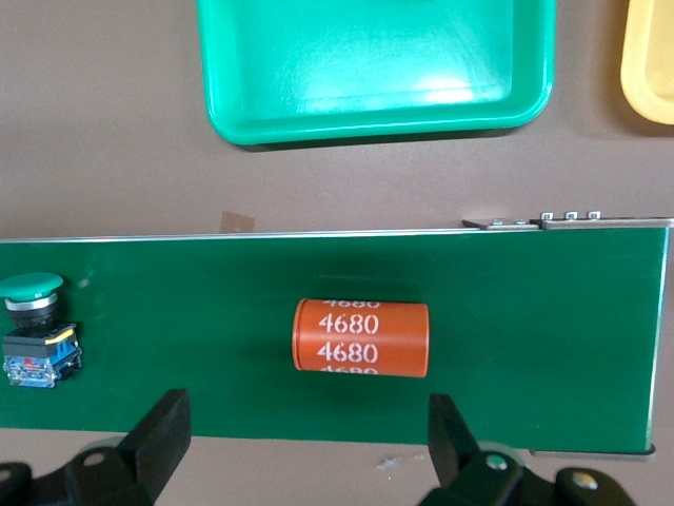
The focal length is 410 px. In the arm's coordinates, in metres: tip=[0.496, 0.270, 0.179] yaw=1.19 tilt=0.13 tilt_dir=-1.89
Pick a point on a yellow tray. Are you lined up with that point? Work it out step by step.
Yellow tray: pixel (647, 73)
Going straight down, the gripper lands at: (334, 346)
Gap right in the image ≈ 0.214 m
Gap up in the image ≈ 0.170 m
Image right, in the arm's axes = (cos(yaw), sin(yaw)) = (cos(1.19), sin(1.19)) = (0.372, 0.928)
Image up, in the arm's axes = (-sin(yaw), cos(yaw)) = (-0.928, 0.372)
Move = gap right × image right + gap up × image up = 0.214 × (0.372, 0.928) + 0.170 × (-0.928, 0.372) = (-0.078, 0.262) m
Goal = tip + move = (0.496, 0.270) + (-0.078, 0.262) = (0.418, 0.532) m
Distance to move = √((-0.078)² + 0.262²) = 0.273 m
Lined up (within 0.02 m)? 0.273 ≥ 0.02, so no
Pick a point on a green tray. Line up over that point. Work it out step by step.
Green tray: pixel (298, 69)
Going straight down, the gripper lands at: (334, 346)
Gap right in the image ≈ -0.041 m
Gap up in the image ≈ 0.186 m
Image right, in the arm's axes = (cos(yaw), sin(yaw)) = (cos(1.19), sin(1.19)) = (0.372, 0.928)
Image up, in the arm's axes = (-sin(yaw), cos(yaw)) = (-0.928, 0.372)
Move = gap right × image right + gap up × image up = -0.041 × (0.372, 0.928) + 0.186 × (-0.928, 0.372) = (-0.188, 0.031) m
Goal = tip + move = (0.496, 0.270) + (-0.188, 0.031) = (0.308, 0.301) m
Distance to move = √((-0.188)² + 0.031²) = 0.191 m
Lined up to begin with (within 0.02 m)? 0.191 ≥ 0.02, so no
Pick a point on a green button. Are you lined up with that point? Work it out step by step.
Green button: pixel (36, 285)
Going straight down, the gripper lands at: (334, 346)
Gap right in the image ≈ -0.209 m
Gap up in the image ≈ 0.028 m
Image right, in the arm's axes = (cos(yaw), sin(yaw)) = (cos(1.19), sin(1.19)) = (0.372, 0.928)
Image up, in the arm's axes = (-sin(yaw), cos(yaw)) = (-0.928, 0.372)
Move = gap right × image right + gap up × image up = -0.209 × (0.372, 0.928) + 0.028 × (-0.928, 0.372) = (-0.104, -0.184) m
Goal = tip + move = (0.496, 0.270) + (-0.104, -0.184) = (0.392, 0.086) m
Distance to move = √((-0.104)² + (-0.184)²) = 0.211 m
Lined up (within 0.02 m)? 0.211 ≥ 0.02, so no
